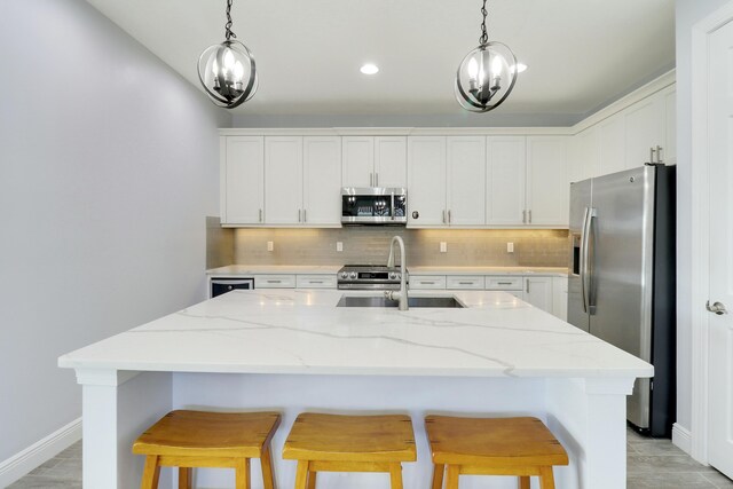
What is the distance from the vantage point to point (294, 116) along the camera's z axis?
16.3 feet

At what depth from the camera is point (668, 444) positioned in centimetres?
251

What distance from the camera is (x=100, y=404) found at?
133cm

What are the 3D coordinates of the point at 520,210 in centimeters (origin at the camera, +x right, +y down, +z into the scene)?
(168, -37, 464)

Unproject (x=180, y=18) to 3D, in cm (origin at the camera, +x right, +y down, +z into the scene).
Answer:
(-124, -151, 285)

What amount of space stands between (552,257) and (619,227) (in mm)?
2198

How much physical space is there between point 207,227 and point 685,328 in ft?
13.3

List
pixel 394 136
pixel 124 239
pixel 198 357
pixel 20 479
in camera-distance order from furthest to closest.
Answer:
1. pixel 394 136
2. pixel 124 239
3. pixel 20 479
4. pixel 198 357

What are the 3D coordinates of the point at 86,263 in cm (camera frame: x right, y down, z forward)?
(-174, 12, 265)

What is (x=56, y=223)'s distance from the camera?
2.42 m

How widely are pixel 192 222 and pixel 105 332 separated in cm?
149

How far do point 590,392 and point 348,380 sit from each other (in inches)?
32.4

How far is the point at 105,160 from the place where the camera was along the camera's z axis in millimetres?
2834

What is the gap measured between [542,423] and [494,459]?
0.31 metres

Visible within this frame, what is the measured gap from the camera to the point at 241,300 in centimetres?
237

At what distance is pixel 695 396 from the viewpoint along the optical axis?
7.60 feet

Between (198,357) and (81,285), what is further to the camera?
(81,285)

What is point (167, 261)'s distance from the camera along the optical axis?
3596 mm

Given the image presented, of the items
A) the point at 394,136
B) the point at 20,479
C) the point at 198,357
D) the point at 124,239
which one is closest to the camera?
the point at 198,357

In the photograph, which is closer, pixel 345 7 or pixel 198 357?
pixel 198 357

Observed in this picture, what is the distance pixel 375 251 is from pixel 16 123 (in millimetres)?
3480

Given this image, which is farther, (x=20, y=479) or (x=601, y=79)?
(x=601, y=79)

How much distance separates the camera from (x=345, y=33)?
303 centimetres
